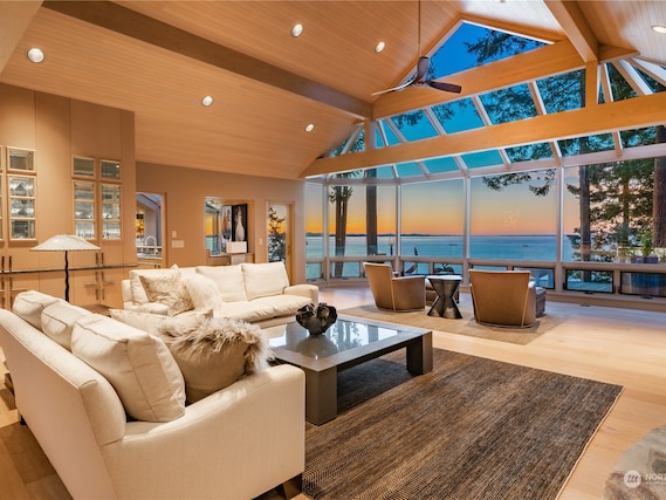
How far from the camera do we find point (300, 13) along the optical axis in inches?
202

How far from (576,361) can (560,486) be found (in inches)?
94.3

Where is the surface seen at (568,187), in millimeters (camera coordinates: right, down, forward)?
(4508, -1188, 7599)

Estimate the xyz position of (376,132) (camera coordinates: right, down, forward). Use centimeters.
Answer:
(95, -256, 871)

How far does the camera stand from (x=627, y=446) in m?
2.39

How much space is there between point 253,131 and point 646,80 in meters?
6.31

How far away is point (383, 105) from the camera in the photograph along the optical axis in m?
7.56

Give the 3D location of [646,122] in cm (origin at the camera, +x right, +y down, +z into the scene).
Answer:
(374, -152, 472)

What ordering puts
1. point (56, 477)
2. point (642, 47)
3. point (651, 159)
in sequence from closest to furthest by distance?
point (56, 477)
point (642, 47)
point (651, 159)

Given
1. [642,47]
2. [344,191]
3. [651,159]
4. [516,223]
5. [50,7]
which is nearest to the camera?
[50,7]

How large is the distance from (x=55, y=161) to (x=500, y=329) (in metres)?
6.05

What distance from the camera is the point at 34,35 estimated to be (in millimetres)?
4204

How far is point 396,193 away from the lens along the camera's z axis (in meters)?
10.0

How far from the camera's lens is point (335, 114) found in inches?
297

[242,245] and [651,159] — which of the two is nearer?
[651,159]

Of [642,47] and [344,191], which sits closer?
[642,47]

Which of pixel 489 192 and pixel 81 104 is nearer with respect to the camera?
pixel 81 104

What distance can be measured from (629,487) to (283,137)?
7.11m

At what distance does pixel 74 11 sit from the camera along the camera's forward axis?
13.2 ft

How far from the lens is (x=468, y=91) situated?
6363mm

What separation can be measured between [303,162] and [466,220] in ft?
12.7

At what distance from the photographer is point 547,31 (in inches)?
214

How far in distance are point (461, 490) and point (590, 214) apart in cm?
697
